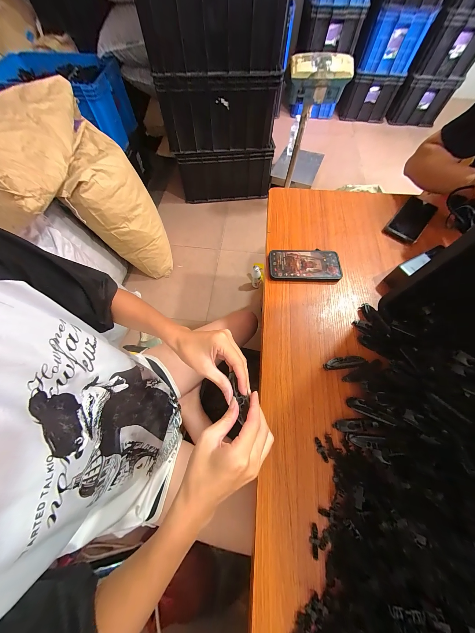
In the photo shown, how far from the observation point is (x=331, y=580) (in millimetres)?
266

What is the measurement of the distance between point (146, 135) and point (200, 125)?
30.61 inches

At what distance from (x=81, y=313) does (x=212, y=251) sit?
111.7cm

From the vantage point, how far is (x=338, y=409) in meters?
0.354

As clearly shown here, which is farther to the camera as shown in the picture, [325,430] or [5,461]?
[325,430]

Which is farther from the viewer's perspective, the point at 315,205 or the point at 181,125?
the point at 181,125

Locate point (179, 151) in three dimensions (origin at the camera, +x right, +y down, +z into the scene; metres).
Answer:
(-0.362, -1.021, 1.268)

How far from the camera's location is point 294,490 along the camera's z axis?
0.308 metres

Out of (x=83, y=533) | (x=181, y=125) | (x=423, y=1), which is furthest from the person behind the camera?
(x=423, y=1)

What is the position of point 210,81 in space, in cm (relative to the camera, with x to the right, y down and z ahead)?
(-13.0, -112.5, 97.7)

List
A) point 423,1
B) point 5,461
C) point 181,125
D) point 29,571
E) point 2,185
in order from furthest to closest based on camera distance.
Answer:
point 423,1
point 181,125
point 2,185
point 29,571
point 5,461

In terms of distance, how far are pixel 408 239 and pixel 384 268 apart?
0.398ft

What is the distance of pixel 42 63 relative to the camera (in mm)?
1277

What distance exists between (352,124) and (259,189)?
56.02 inches

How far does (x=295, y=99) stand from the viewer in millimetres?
920

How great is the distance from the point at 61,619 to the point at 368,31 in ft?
9.720

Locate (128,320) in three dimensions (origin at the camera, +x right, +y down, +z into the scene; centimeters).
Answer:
(-18.0, 0.6, 34.0)

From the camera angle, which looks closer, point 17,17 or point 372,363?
point 372,363

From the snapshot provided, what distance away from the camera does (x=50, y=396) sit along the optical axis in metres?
0.240

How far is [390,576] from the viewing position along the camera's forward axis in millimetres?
243

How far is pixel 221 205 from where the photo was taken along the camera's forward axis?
160.9cm

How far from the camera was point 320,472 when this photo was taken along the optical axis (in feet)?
1.044

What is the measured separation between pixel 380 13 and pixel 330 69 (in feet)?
4.409
